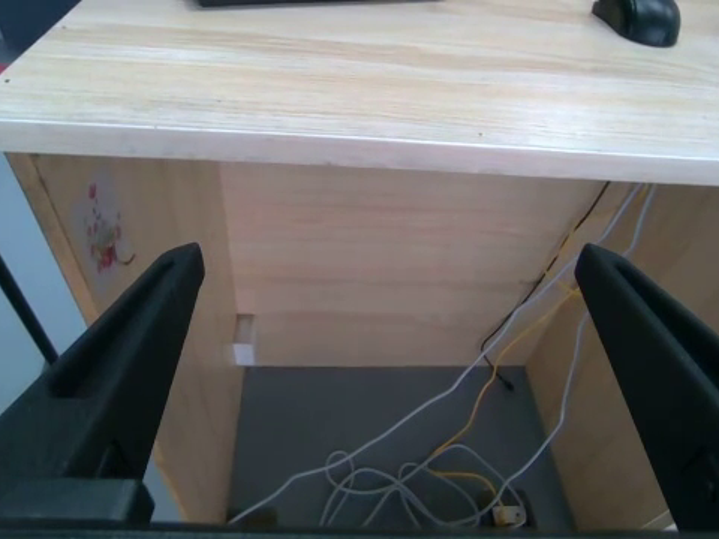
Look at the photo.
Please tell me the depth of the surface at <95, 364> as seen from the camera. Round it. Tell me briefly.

About 4 in from the camera.

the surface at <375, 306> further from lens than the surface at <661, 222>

Yes.

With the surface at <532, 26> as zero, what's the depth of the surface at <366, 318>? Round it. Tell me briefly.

26 in behind.

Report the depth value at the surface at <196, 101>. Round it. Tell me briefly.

12 in.

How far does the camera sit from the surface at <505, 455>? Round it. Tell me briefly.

Depth: 44 in.

